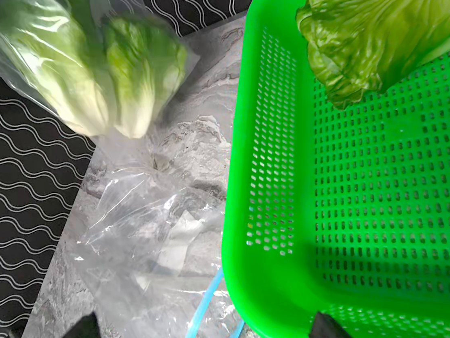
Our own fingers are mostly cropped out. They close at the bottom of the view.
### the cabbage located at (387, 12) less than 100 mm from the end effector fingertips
Nope.

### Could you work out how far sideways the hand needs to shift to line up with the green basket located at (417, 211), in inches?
About 6.9 in right.

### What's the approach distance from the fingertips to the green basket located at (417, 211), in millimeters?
132 mm or so.

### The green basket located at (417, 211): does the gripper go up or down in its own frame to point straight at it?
The gripper should go down.

